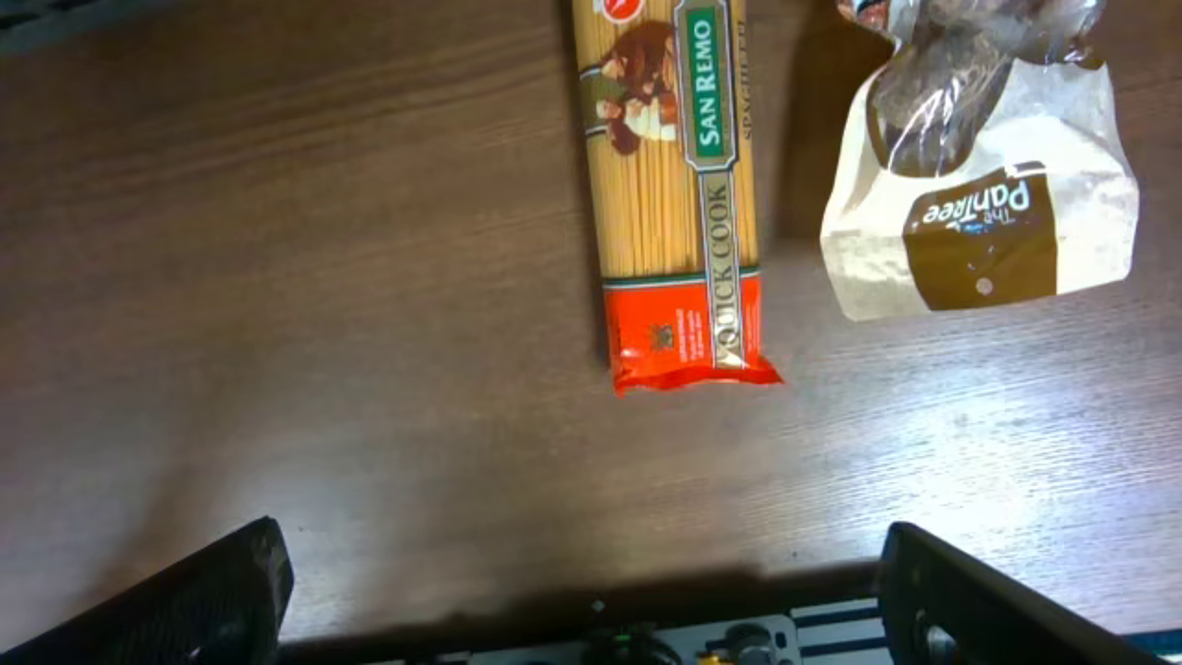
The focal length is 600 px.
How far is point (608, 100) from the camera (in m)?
0.29
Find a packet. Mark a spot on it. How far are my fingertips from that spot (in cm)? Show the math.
Where the fingertips would meet: at (584, 551), depth ≈ 9.5 cm
Packet: at (983, 209), depth ≈ 28.9 cm
Ahead = object depth - fingertip depth = 28.9 - 9.5 = 19.4 cm
Right of the fingertips ≈ 19.4 cm
Down from the fingertips ≈ -9.4 cm
Distance = √(ahead² + right² + down²) = √(19.4² + 19.4² + (-9.4)²) = 29.0 cm
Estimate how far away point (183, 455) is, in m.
0.40
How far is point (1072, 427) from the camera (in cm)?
32.7
